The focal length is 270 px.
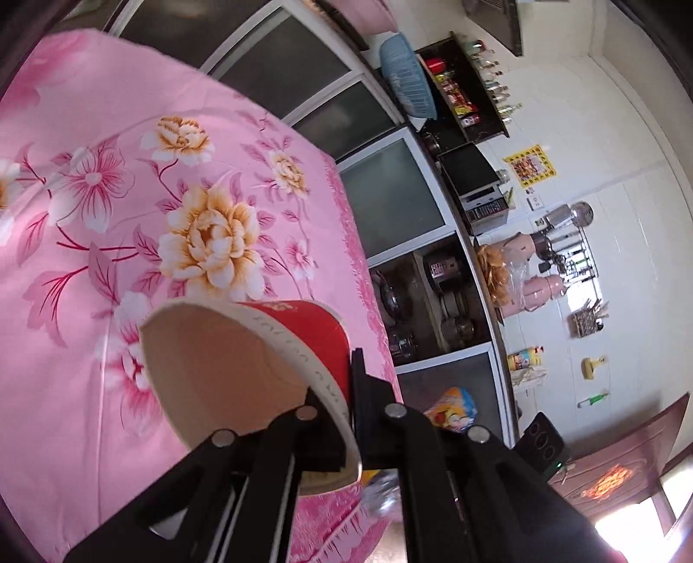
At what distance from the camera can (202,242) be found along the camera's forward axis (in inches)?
8.43

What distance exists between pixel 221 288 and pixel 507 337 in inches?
66.24

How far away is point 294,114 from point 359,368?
1193 mm

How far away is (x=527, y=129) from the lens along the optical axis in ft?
4.158

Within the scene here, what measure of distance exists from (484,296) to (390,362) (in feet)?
2.469

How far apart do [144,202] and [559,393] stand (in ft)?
6.651

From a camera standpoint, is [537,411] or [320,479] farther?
[537,411]

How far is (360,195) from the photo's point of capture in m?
1.313

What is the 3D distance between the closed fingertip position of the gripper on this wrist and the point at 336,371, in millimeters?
42

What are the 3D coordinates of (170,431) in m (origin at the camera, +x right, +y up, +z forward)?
(-0.122, -0.095, 0.137)

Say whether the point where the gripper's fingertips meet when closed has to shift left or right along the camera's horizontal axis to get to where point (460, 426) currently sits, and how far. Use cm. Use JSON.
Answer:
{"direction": "right", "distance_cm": 12.2}

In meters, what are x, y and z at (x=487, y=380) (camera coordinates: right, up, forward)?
(0.626, -0.385, 1.020)

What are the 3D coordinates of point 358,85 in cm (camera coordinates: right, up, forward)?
(5.1, 87.9, 86.3)

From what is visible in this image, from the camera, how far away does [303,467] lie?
0.065 metres

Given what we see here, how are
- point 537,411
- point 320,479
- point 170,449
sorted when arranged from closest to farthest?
point 320,479 → point 170,449 → point 537,411

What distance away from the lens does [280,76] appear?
71.9cm

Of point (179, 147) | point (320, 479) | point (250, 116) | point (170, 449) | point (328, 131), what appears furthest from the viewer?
point (328, 131)

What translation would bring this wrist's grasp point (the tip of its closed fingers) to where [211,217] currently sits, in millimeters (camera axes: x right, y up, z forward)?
(-132, 110, 99)

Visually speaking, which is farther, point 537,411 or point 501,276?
point 537,411

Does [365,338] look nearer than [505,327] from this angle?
Yes

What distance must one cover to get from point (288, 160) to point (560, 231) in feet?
5.462

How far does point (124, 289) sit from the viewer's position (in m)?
0.140

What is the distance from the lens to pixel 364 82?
0.845m

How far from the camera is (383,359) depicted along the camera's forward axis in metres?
0.455

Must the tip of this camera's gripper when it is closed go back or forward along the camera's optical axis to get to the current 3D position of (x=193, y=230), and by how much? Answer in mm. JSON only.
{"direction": "forward", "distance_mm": 77}

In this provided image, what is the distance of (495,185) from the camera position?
3.523 ft

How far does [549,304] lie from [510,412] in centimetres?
78.9
